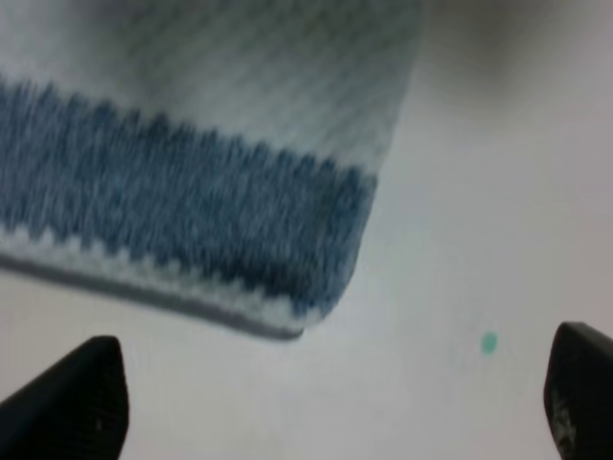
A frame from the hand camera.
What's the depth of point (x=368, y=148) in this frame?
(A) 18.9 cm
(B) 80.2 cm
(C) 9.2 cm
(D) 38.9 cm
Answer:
A
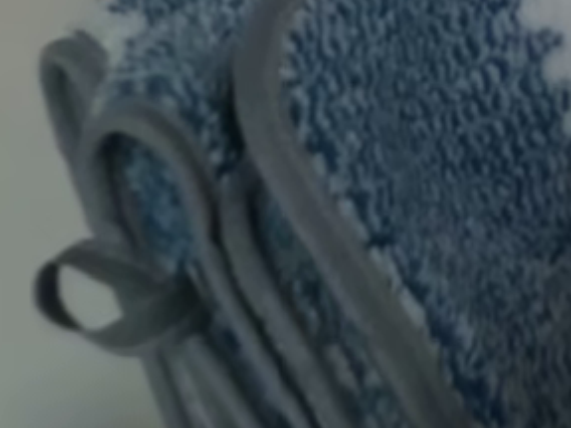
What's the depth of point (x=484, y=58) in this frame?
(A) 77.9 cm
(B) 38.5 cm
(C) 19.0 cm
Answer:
C
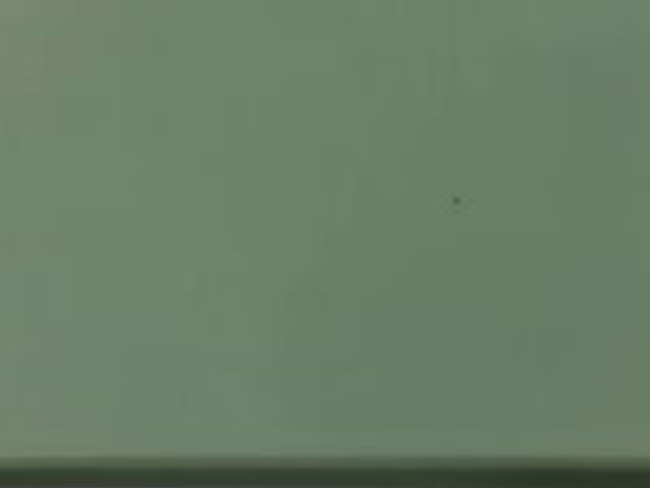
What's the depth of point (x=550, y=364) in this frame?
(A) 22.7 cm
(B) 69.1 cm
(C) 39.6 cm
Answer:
C
